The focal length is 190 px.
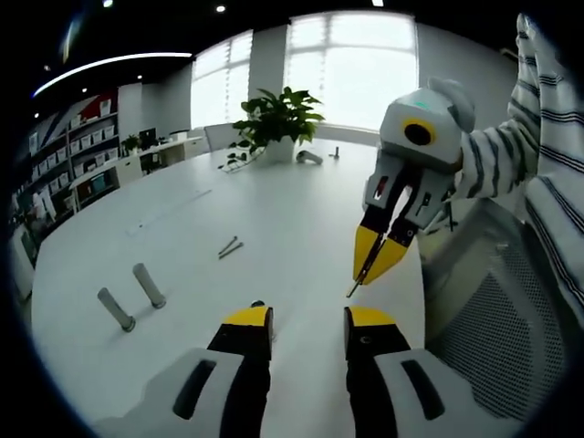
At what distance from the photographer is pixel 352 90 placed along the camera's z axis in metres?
1.933

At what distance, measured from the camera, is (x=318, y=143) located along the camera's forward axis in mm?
1485

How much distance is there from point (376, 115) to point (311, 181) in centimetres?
196.7

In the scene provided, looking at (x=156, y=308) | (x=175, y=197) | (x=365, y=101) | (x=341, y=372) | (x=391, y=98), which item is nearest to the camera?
(x=341, y=372)

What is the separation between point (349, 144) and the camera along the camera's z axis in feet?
5.327

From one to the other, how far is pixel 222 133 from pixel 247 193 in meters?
1.030

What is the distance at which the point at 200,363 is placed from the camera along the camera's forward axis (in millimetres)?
49

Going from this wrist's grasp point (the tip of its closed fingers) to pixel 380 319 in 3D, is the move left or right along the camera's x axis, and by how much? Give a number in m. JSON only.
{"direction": "right", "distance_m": 0.037}

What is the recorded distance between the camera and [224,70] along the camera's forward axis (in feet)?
7.980

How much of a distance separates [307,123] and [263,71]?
2.250 metres

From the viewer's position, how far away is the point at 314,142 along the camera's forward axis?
150.8 centimetres

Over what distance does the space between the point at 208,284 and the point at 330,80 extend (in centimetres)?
260.2

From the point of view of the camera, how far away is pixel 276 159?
2.828 ft

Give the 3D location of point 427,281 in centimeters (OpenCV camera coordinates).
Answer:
(21.2, 10.1, 27.8)

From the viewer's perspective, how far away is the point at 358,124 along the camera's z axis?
2126 mm

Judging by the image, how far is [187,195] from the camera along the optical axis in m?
0.507

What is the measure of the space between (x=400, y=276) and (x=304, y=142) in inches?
55.82

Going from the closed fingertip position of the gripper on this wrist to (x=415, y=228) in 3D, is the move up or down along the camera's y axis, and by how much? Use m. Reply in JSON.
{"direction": "up", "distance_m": 0.054}

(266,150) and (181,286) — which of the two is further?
(266,150)

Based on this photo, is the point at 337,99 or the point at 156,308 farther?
the point at 337,99

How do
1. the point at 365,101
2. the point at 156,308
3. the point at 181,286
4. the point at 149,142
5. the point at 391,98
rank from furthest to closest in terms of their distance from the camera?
the point at 149,142
the point at 365,101
the point at 391,98
the point at 181,286
the point at 156,308

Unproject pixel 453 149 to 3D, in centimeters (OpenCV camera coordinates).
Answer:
(12.0, -6.0, 11.4)

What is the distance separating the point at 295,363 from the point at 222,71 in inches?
156.05

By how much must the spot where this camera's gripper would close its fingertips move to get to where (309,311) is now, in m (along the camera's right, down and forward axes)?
(0.002, 0.049, 0.104)

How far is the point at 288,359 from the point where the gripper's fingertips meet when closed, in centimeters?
9.6

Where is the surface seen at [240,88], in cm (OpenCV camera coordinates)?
(-107.4, -223.9, 250.5)

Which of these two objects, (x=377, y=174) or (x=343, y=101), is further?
(x=343, y=101)
